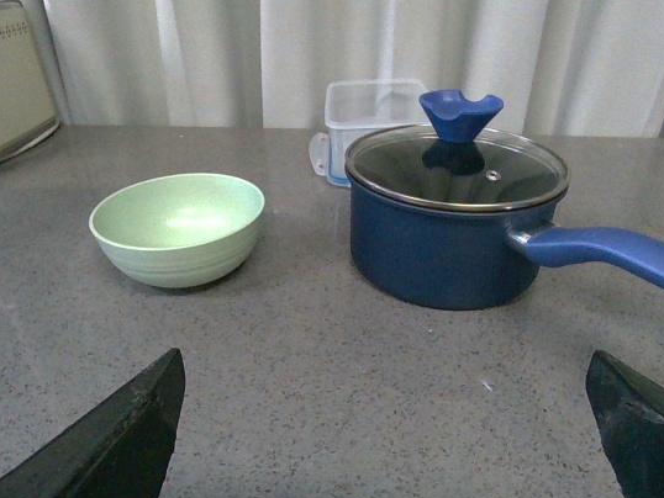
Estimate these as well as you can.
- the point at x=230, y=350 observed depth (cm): 32.3
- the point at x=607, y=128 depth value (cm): 71.5
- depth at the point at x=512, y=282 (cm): 35.2
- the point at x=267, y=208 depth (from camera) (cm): 50.8
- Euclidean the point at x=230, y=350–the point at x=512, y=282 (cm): 20.4
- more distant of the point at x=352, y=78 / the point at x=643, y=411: point at x=352, y=78
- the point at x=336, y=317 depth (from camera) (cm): 35.3
